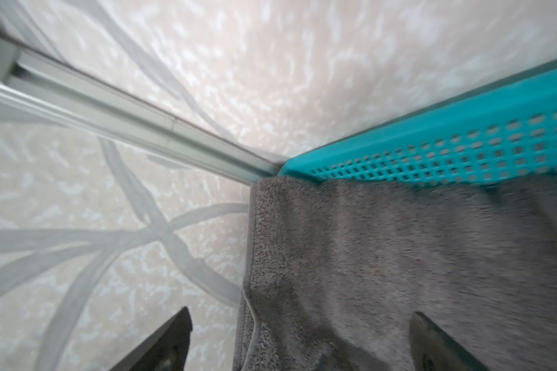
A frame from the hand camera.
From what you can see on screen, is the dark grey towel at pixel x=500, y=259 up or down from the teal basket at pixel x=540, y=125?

Down

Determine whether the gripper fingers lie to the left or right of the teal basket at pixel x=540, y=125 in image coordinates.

Left

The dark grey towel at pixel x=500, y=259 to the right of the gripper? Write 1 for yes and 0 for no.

1

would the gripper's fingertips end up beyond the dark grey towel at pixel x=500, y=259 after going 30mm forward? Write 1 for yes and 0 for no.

0

